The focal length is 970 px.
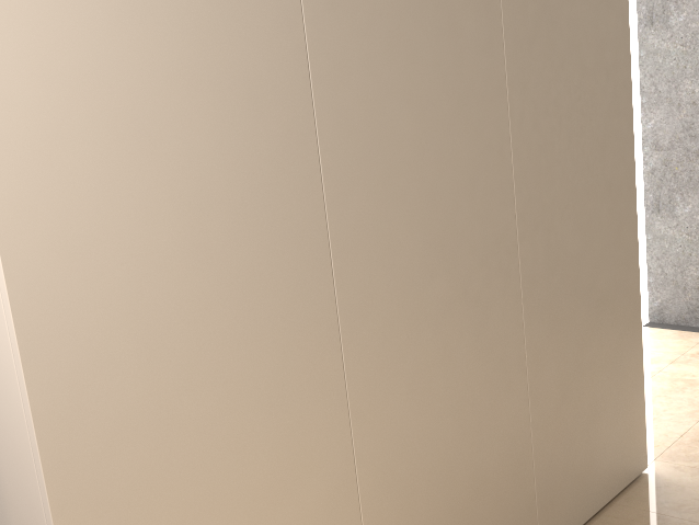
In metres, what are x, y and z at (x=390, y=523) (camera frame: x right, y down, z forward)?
(0.11, 0.67, 2.48)

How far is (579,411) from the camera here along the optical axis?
10.5ft

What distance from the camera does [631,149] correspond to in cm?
338

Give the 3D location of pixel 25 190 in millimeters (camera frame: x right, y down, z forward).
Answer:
(-552, -123, 1674)

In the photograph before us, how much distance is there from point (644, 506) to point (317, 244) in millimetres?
1848

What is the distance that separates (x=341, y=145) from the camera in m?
2.26

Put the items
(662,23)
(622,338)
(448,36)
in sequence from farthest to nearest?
(662,23) → (622,338) → (448,36)

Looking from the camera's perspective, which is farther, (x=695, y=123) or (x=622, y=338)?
(x=695, y=123)

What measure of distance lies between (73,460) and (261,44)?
92 cm

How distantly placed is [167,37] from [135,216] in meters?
0.35

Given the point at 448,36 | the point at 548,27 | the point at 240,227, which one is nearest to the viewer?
the point at 240,227

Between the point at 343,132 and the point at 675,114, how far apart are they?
3383 mm

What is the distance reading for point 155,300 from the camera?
189cm

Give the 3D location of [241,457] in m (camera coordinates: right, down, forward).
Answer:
(-0.23, 0.42, 2.08)

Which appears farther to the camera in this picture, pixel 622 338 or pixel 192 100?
pixel 622 338

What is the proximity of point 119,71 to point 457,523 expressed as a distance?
159 centimetres

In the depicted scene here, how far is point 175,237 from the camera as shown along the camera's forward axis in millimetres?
1917

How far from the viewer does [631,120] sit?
337 centimetres

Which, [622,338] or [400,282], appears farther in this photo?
[622,338]

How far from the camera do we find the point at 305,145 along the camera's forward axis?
2171mm

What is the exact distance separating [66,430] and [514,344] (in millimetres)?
1508

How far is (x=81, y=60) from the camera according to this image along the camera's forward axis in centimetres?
174

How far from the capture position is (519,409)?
115 inches
